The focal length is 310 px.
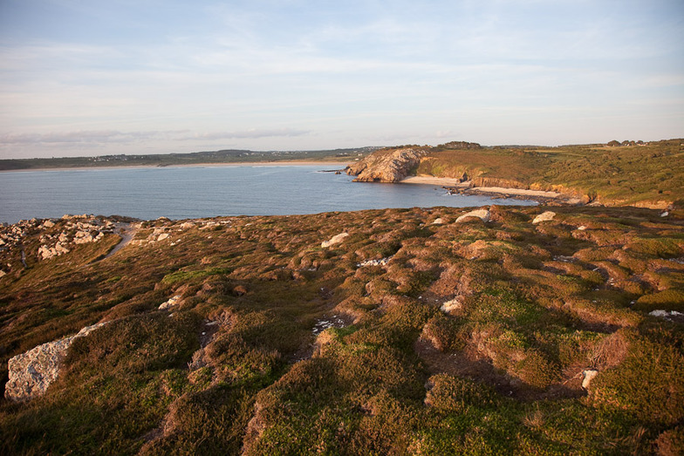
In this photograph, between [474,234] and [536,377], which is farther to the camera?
[474,234]

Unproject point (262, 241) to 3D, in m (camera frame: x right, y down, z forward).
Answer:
(-10.74, 1.88, 42.16)

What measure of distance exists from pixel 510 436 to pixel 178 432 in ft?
27.0

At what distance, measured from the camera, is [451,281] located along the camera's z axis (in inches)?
634

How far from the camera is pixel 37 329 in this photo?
1789 centimetres

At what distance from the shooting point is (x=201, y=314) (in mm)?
15141

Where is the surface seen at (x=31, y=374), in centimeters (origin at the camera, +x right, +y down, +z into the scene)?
(-1127, 532, 1138)

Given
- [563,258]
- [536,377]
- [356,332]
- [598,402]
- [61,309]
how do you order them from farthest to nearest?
1. [61,309]
2. [563,258]
3. [356,332]
4. [536,377]
5. [598,402]

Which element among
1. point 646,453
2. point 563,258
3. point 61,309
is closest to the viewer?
point 646,453

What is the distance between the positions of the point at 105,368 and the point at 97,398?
1.89m

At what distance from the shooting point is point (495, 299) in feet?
43.9

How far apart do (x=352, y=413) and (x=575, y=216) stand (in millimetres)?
29479

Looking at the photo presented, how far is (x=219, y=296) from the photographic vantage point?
17.2 metres

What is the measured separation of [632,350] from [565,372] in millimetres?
1726

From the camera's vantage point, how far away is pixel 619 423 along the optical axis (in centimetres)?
681

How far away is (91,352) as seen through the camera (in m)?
12.1

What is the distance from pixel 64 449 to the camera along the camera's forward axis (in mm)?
7875

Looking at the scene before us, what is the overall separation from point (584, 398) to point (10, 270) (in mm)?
78297

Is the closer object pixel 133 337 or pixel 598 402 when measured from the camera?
pixel 598 402

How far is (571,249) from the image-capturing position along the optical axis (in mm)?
20516

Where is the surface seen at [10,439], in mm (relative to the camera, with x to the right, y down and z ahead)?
(-8242, 5277, 7801)

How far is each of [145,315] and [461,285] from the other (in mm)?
15232
